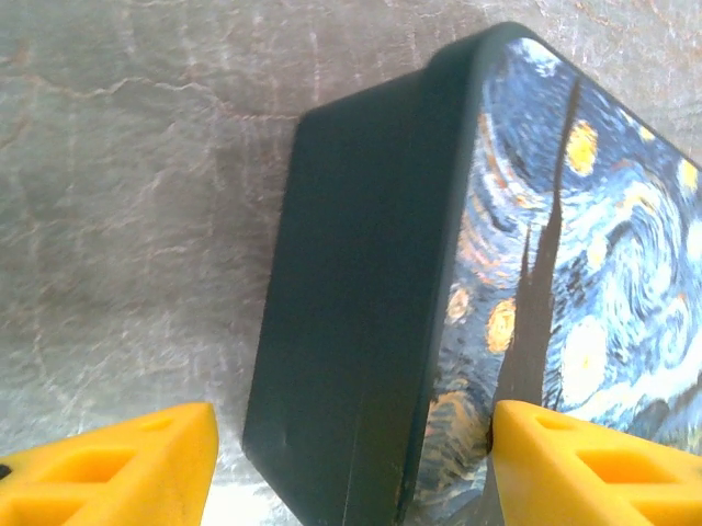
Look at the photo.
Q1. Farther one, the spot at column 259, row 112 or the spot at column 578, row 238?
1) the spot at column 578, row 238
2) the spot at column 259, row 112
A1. 2

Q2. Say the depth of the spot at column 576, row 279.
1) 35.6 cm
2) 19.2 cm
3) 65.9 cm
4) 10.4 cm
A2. 4

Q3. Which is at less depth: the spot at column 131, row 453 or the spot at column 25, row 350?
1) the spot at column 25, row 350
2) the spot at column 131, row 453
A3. 2

